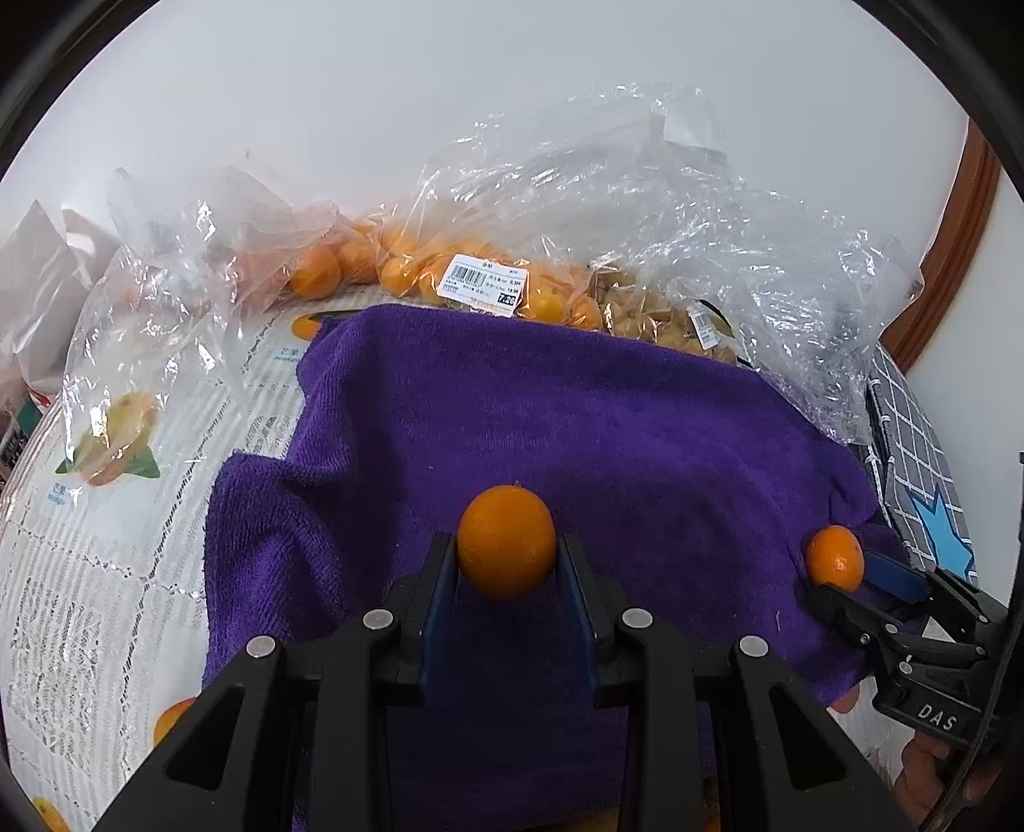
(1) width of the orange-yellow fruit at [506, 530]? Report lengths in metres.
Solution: 0.030 m
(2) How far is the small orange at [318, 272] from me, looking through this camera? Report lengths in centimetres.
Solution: 23.8 cm
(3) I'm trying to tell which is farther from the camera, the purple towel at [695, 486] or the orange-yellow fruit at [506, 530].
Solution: the purple towel
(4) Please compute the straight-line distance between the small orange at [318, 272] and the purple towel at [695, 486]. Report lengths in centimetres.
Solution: 27.8 cm
